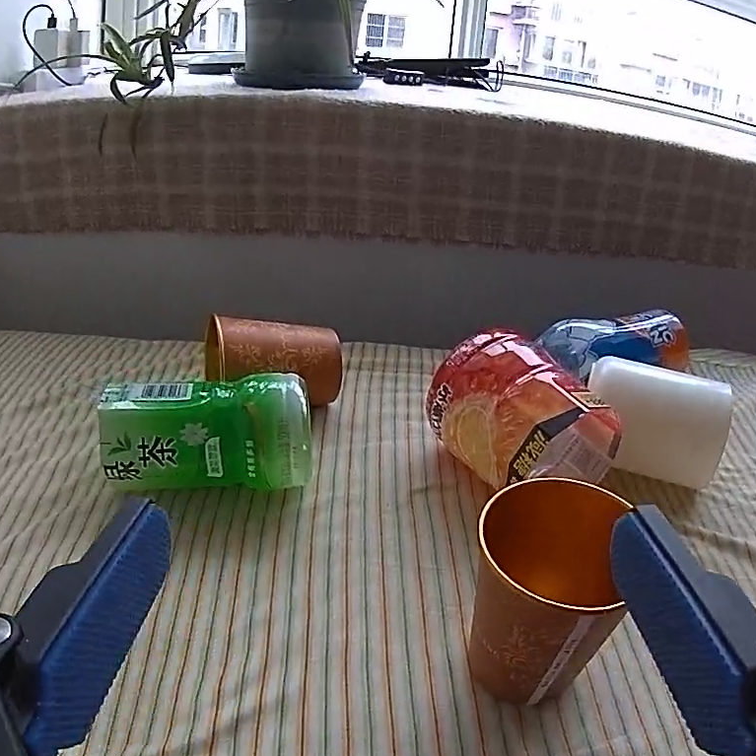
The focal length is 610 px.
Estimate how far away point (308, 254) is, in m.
0.576
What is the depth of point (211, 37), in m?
1.106
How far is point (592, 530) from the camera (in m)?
0.240
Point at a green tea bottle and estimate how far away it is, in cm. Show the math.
Position in the image: (247, 429)
Endpoints: (203, 380), (205, 484)
Size in pixels = √((205 − 203)² + (484 − 380)²) = 104 px
Real size ≈ 5.8 cm
Distance from the camera = focal length × real size / size in pixels = 610 × 5.8 / 104 = 34.0 cm
